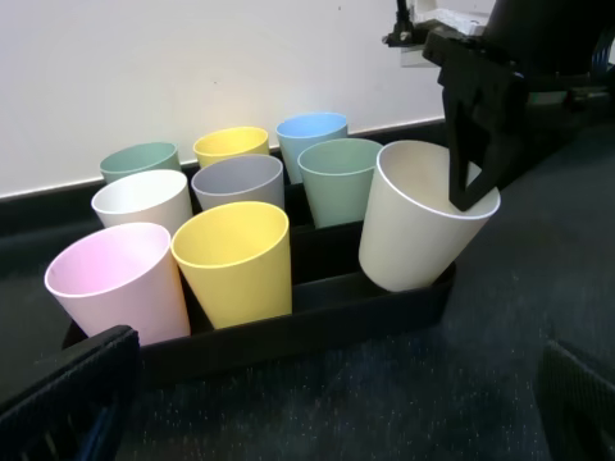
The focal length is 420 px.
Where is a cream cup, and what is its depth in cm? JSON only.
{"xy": [415, 218], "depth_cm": 24.0}
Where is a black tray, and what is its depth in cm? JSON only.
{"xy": [300, 327], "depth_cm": 28.0}
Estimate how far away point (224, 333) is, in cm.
27.0
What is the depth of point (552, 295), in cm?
31.1
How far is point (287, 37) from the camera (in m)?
0.465
